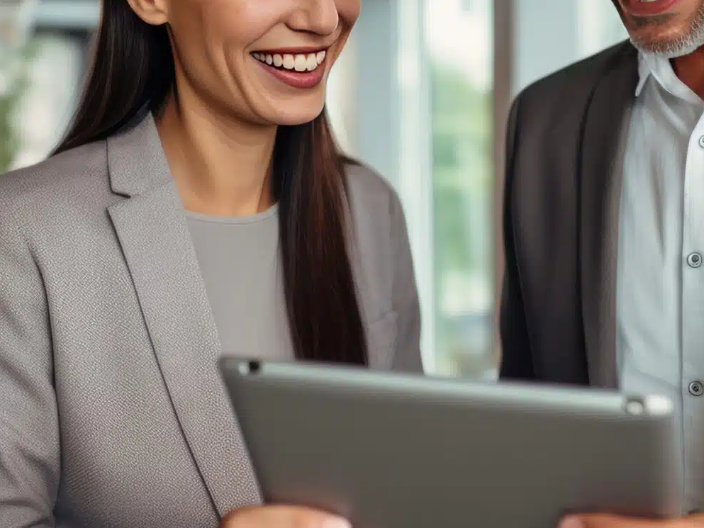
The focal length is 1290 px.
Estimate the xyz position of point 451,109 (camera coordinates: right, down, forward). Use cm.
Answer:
(70, -108, 896)

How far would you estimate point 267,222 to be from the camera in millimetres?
1657

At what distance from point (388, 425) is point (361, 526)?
0.43ft

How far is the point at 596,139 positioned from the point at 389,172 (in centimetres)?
853

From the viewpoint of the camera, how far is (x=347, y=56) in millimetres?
10189

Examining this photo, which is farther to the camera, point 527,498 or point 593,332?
point 593,332

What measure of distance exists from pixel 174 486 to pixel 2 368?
22cm

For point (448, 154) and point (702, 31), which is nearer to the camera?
point (702, 31)

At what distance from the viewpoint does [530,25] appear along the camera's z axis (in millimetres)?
6820

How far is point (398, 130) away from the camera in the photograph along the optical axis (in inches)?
395

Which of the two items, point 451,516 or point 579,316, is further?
point 579,316

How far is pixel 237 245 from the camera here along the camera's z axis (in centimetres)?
163

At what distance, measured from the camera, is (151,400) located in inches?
57.0

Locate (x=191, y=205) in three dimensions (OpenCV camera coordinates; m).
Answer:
(-0.20, -0.07, 1.63)

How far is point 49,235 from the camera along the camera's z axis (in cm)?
145

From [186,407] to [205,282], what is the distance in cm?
20

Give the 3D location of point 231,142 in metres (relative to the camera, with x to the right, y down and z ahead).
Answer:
(-0.15, -0.15, 1.63)

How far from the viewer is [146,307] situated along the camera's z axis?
4.78 ft

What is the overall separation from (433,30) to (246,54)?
7966mm

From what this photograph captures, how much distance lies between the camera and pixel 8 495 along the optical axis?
1378 mm

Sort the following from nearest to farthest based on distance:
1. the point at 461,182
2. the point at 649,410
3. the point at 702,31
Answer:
the point at 649,410, the point at 702,31, the point at 461,182

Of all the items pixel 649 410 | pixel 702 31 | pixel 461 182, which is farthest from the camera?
pixel 461 182

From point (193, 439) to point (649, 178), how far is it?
60 cm
